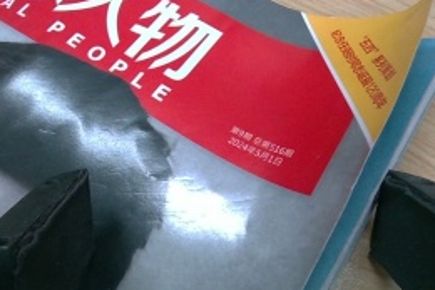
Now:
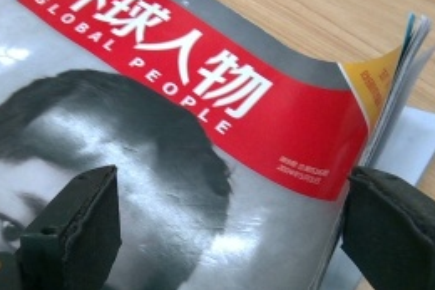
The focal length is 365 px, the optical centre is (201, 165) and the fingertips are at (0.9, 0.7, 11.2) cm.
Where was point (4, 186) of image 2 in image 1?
out of view
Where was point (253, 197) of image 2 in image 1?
[198, 179]
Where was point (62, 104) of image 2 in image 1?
out of view
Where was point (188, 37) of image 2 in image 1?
out of view
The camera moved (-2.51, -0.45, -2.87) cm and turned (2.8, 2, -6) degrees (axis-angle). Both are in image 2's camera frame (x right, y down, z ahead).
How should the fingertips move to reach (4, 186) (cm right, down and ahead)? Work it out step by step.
In image 1: out of view, so can't triangulate
Depth by eye ≈ 13.6 cm
Right of the camera = (x - centre x) * depth / focal length = (4 - 201) * 13.6 / 365 = -7.3 cm
Down from the camera = (y - centre y) * depth / focal length = (186 - 165) * 13.6 / 365 = 0.8 cm
Offset = (right, down, depth) - fingertips = (-7.3, 0.8, 13.6) - (0.9, 0.7, 11.2) = (-8.2, 0.1, 2.4) cm
Would the fingertips close on that exact spot? no
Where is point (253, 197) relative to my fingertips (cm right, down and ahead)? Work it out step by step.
In image 1: (198, 179)
Lens distortion: small
Without the rotation = (198, 179) rotated by (-2.8, -2, 6) degrees = (183, 196)
Disparity in x = 183 - 253 = -70 px
Pixels from centre = 183 - 201 = -18 px
Depth = (focal length * move right - pixels from centre * move ahead) / disparity = (365 * (-2.51) - (-18) * (-2.87)) / (-70) = (-916.15 - 51.66) / (-70) = -967.81 / (-70) = 13.8 cm
Right of the camera = (x - centre x) * depth / focal length = (253 - 201) * 13.8 / 365 = 2.0 cm
Down from the camera = (y - centre y) * depth / focal length = (197 - 165) * 13.8 / 365 = 1.2 cm
Offset = (right, down, depth) - fingertips = (2.0, 1.2, 13.8) - (0.9, 0.7, 11.2) = (1.1, 0.5, 2.6) cm
Would the fingertips close on that exact spot? no
